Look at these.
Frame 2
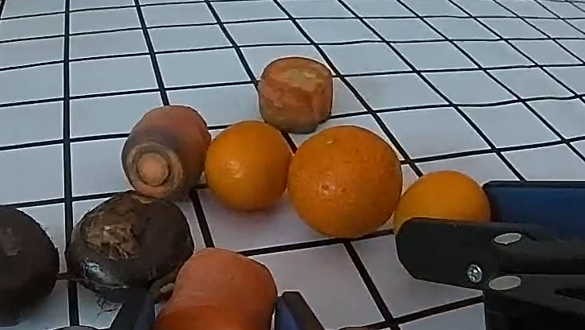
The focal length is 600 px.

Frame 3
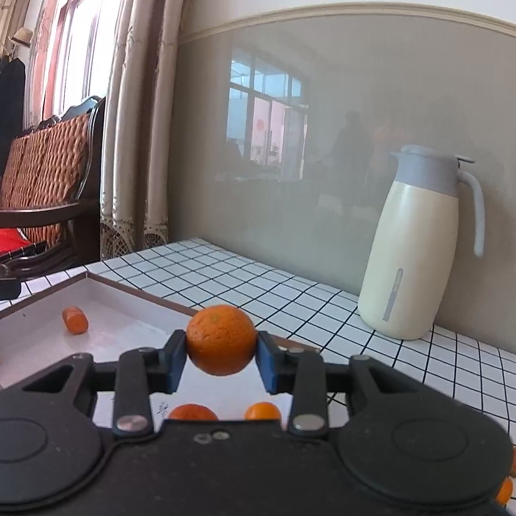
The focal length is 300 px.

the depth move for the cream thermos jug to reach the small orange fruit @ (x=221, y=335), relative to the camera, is closer
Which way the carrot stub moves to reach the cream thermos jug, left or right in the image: right.
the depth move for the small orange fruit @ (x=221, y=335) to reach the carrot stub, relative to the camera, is farther
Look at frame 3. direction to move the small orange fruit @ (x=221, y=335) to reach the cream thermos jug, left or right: right
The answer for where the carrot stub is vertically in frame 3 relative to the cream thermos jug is down.
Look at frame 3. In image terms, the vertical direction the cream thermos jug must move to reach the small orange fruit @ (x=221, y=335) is down.
